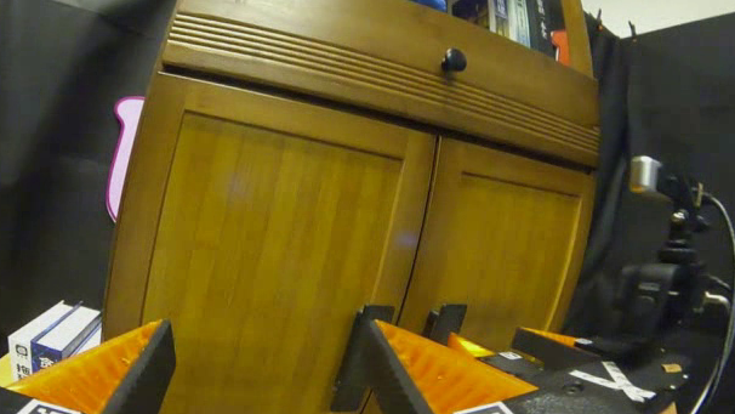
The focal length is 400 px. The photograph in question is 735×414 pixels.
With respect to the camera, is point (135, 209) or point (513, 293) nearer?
point (135, 209)

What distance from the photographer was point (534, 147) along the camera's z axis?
0.395 m

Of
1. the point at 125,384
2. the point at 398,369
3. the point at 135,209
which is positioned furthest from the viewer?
the point at 135,209

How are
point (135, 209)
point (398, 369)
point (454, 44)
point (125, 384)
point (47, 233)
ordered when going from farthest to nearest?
point (47, 233) > point (454, 44) > point (135, 209) > point (398, 369) > point (125, 384)

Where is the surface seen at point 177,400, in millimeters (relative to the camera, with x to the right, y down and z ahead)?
(-163, 221, 300)

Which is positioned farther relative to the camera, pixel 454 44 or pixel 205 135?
pixel 454 44

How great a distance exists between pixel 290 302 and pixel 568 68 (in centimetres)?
44.1

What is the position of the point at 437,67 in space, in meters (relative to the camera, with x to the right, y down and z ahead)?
(0.074, -0.150, 0.355)

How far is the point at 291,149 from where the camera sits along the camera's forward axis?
0.312m

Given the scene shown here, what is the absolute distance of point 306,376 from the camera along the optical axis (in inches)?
13.38

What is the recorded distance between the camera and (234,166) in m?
0.296

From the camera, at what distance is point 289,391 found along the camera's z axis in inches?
13.23

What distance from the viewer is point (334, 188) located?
1.080 ft

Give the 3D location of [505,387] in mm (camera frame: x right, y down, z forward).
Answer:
(46, 65, 105)

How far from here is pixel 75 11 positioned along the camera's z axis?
1.445 feet

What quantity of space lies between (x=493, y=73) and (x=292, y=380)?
0.403 meters

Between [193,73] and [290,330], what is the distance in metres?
0.269

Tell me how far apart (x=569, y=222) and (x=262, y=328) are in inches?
14.38

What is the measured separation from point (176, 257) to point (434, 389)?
9.74 inches

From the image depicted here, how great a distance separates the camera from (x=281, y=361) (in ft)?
1.081

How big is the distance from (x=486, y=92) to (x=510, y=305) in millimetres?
258

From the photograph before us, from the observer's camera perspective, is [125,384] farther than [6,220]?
No

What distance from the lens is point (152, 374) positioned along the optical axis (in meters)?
0.112
